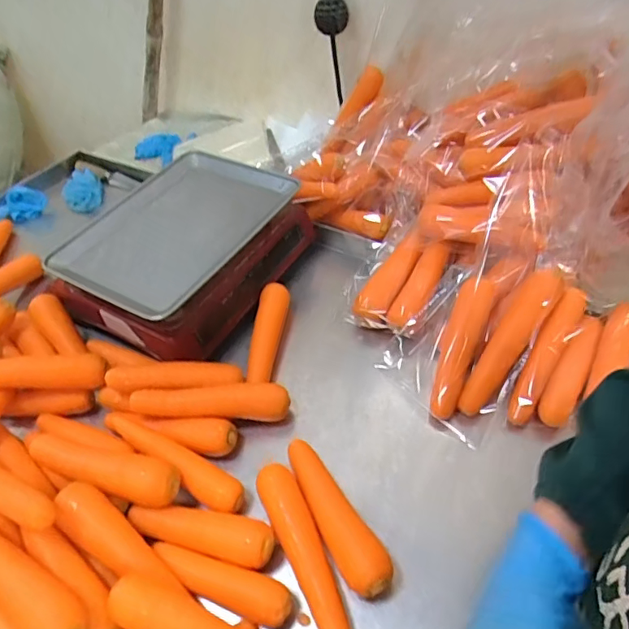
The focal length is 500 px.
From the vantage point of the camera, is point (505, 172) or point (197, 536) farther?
point (505, 172)

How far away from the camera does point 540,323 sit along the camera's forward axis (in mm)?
586

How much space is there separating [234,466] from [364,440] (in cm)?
15.7

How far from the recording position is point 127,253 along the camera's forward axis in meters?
0.720

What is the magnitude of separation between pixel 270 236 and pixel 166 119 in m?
0.712

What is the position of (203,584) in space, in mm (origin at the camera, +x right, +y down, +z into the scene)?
(-107, 260, 482)

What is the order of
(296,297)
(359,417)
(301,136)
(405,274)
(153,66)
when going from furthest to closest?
(153,66), (301,136), (296,297), (405,274), (359,417)

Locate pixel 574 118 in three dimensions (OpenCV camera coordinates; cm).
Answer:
(34.2, -25.9, 66.2)

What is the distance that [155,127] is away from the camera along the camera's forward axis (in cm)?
128.8

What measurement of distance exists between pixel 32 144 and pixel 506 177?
63.26 inches

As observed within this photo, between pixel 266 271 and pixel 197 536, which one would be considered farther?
pixel 266 271

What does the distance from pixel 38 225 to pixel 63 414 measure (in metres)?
0.529

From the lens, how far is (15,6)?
1.309m

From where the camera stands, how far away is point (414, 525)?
1.706ft

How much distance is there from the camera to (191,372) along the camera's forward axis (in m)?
0.622

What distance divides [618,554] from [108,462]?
18.13 inches

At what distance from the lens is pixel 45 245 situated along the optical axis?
1006 millimetres

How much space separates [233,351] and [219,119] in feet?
2.281

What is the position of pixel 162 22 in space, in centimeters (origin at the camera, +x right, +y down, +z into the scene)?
(-32.4, -62.0, 106.6)

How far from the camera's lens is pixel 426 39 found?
764mm

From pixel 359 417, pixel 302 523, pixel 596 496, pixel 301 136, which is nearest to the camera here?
pixel 596 496

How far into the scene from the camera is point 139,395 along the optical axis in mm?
590

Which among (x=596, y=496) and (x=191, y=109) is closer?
(x=596, y=496)
